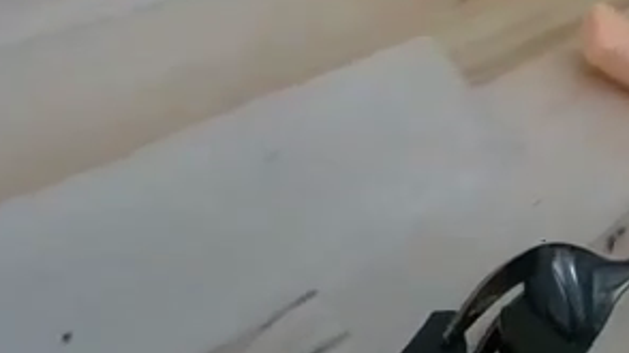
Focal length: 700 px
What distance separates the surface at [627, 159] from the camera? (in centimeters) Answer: Approx. 16.0 centimeters.
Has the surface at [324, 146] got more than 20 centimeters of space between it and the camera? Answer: No.
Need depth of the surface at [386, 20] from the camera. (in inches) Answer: Approx. 6.6 inches.
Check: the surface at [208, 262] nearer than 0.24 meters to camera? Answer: Yes.
